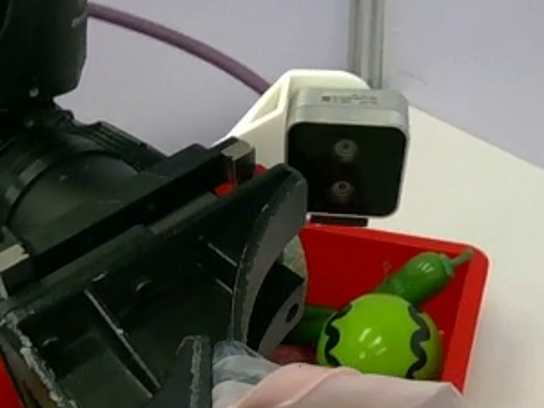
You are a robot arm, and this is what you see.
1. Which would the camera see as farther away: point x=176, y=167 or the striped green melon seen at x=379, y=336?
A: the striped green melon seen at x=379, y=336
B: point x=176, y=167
A
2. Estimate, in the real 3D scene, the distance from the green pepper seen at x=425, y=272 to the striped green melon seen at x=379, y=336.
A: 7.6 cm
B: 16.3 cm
A
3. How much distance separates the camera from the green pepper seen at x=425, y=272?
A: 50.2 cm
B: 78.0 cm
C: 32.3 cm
A
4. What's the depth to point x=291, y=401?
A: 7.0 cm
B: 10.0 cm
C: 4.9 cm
B
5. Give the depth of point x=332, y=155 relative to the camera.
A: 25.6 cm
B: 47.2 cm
A
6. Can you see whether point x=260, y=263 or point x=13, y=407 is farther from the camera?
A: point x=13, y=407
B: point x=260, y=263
A
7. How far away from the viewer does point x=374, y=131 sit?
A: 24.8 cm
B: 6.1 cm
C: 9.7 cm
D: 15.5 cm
A
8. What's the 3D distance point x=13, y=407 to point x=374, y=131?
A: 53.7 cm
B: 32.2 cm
B
